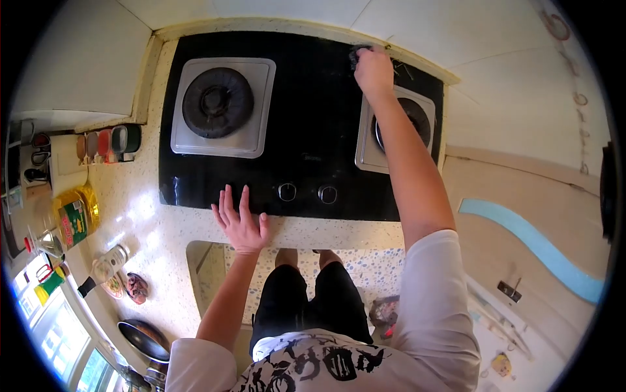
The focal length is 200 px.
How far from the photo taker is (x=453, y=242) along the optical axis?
20.7cm

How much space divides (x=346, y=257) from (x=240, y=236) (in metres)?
1.19

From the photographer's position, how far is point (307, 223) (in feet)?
1.63

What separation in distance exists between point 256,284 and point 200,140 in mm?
1301

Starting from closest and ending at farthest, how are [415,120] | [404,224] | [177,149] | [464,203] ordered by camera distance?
[404,224]
[177,149]
[415,120]
[464,203]

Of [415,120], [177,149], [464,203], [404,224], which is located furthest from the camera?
[464,203]

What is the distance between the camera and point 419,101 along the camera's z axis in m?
0.45

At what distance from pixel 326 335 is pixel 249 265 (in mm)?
289

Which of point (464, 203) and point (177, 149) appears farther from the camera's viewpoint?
point (464, 203)

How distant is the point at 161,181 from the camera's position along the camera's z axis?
70.19 inches

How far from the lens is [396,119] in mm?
301

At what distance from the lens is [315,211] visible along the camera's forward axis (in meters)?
0.88

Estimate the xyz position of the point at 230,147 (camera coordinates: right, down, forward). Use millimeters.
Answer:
(-170, -95, 412)

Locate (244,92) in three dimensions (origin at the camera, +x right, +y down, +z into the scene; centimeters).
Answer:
(-13.3, -20.8, 37.3)

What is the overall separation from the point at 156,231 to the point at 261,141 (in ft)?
1.29

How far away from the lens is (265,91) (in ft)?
1.32

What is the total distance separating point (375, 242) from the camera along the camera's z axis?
53.6 centimetres

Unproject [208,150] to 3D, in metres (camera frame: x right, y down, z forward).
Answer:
(-0.223, -0.092, 0.407)

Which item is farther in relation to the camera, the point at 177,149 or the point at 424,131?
the point at 424,131

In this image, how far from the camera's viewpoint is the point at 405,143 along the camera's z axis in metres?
0.28

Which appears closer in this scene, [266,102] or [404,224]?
[404,224]

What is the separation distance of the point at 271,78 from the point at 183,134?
9.36 inches

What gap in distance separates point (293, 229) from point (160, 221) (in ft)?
1.22
